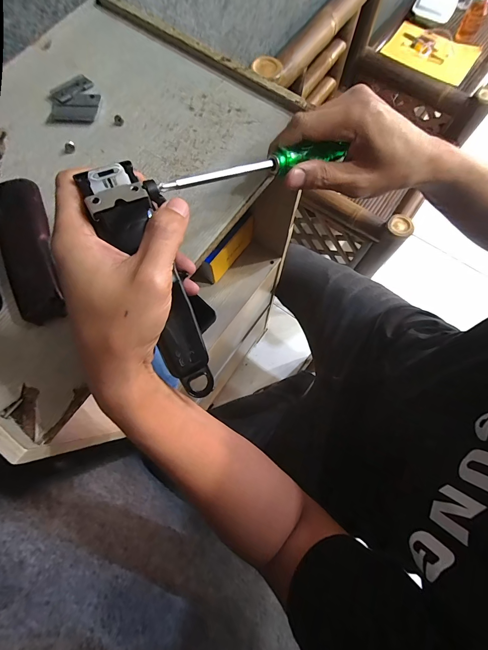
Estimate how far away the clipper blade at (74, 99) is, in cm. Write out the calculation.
Edges: (48, 98), (101, 98)
Real size ≈ 5.4 cm
Size in the image = 101 − 48 = 53 px
Focal length ≈ 300 px
Depth = focal length × real size / size in the image = 300 × 5.4 / 53 = 30.6 cm
